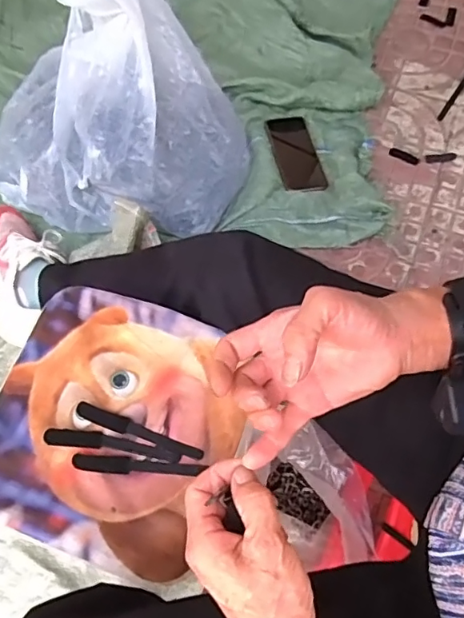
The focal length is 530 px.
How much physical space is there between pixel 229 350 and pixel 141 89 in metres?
0.589

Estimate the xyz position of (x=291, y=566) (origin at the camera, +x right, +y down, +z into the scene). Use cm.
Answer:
(3.4, 14.7, 29.3)

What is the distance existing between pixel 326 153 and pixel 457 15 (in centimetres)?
50.0

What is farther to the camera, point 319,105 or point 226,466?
point 319,105

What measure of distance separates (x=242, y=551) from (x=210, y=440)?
22.6cm

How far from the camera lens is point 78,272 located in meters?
0.751

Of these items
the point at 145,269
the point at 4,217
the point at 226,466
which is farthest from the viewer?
the point at 4,217

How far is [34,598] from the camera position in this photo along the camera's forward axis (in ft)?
2.207

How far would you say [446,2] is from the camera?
46.85 inches

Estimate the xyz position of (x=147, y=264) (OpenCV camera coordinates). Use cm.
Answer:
(-10.3, -5.3, 64.0)

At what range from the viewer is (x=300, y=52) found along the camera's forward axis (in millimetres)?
1060

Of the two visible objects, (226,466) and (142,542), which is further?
(142,542)

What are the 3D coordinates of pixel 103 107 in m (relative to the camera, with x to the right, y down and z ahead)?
(-0.193, -0.299, 0.800)

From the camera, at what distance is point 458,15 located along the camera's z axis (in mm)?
1180

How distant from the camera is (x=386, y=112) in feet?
3.452

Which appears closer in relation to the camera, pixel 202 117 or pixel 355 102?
pixel 202 117

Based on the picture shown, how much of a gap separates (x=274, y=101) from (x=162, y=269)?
51.9cm

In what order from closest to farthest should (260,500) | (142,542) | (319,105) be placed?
(260,500)
(142,542)
(319,105)

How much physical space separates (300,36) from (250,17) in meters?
0.103

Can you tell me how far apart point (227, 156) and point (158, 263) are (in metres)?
0.345

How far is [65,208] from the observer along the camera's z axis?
2.780 feet

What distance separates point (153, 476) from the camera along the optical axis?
20.04 inches

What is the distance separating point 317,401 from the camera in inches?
13.81
